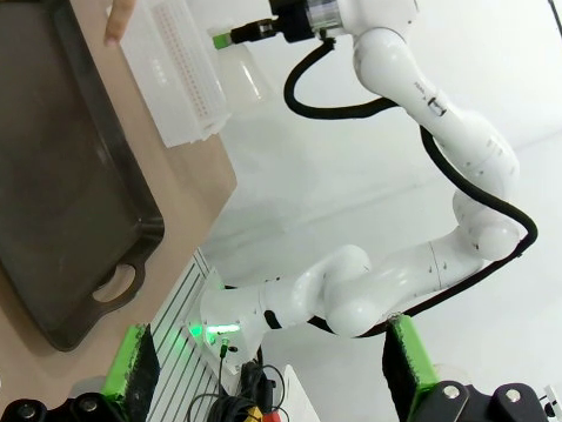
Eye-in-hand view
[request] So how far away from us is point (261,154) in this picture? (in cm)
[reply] 173.5cm
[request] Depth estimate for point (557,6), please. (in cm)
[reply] 124.4cm
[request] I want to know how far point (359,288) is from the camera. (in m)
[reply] 0.878m
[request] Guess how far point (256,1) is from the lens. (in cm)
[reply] 146.3cm
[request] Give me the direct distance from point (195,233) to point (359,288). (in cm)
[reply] 36.3cm
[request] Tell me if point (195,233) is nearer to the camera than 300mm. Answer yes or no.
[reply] no
